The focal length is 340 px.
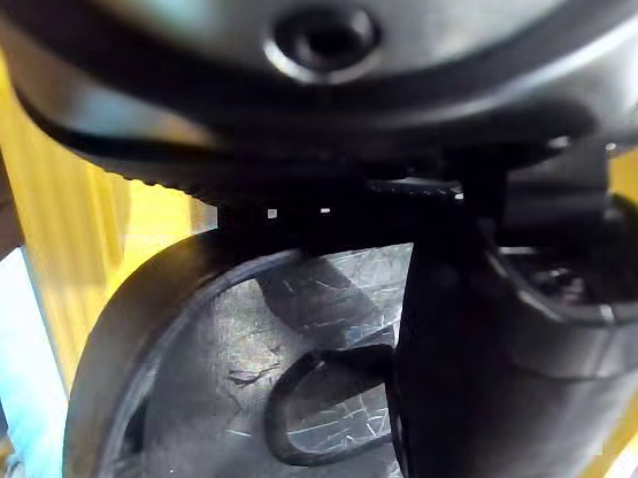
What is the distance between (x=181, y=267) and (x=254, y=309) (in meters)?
0.022

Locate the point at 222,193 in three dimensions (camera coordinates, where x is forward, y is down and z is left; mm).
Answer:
(72, -9, 20)

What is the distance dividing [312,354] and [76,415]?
0.066 m

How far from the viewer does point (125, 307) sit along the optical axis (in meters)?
0.094

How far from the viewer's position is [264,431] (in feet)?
0.352

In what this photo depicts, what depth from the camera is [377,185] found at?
0.237 feet

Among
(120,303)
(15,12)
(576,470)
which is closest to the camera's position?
(15,12)

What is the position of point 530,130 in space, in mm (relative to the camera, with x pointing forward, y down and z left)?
(49, -15, -29)

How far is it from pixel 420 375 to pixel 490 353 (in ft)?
0.077

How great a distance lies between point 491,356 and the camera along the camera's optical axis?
0.058 metres

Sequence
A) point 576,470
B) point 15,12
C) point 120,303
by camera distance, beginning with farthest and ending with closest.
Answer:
point 120,303, point 576,470, point 15,12

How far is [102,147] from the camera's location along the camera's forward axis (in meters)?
0.057

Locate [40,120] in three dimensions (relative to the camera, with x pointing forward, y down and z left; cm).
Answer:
(5.9, -2.0, 4.6)

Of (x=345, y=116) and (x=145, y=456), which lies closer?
(x=345, y=116)

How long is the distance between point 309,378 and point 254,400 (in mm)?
19

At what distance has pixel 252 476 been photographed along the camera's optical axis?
0.357 feet

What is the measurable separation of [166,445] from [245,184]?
0.253 feet

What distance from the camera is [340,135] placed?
0.051 m

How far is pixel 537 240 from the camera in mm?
58

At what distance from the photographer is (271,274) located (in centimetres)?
9.1

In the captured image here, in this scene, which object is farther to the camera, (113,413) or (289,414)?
(289,414)

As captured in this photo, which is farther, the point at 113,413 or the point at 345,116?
the point at 113,413

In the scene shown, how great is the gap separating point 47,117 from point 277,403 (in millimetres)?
93
